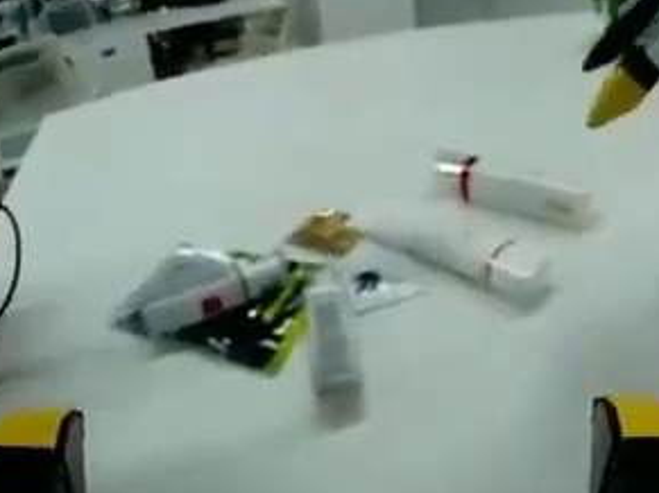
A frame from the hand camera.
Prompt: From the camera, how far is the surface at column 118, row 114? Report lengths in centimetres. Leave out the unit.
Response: 89.4

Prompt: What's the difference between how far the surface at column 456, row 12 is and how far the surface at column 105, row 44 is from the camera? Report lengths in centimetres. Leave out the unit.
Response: 137.9

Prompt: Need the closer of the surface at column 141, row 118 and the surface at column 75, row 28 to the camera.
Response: surface at column 141, row 118

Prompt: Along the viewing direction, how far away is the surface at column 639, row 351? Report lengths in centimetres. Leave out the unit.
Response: 28.5

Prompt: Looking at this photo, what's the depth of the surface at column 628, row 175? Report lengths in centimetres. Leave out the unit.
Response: 47.9

